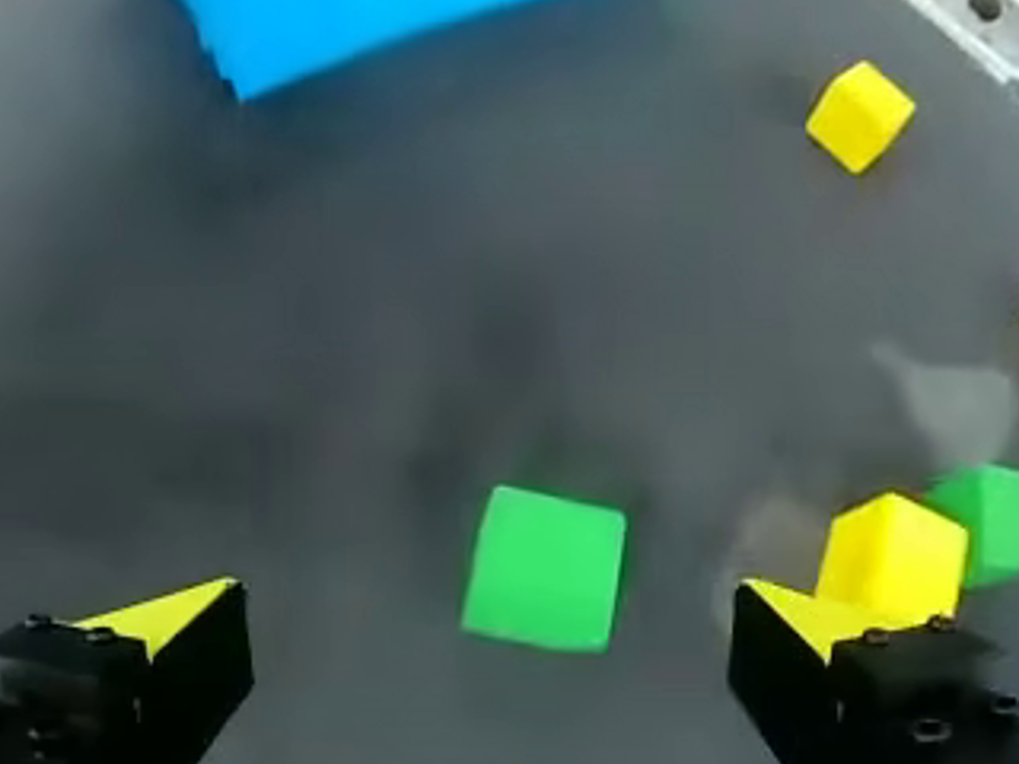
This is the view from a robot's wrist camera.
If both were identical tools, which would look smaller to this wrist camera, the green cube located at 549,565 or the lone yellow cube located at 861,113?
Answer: The lone yellow cube.
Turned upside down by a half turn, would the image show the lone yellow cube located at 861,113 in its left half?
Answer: Yes.
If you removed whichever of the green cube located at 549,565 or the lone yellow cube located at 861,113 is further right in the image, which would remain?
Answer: The green cube.
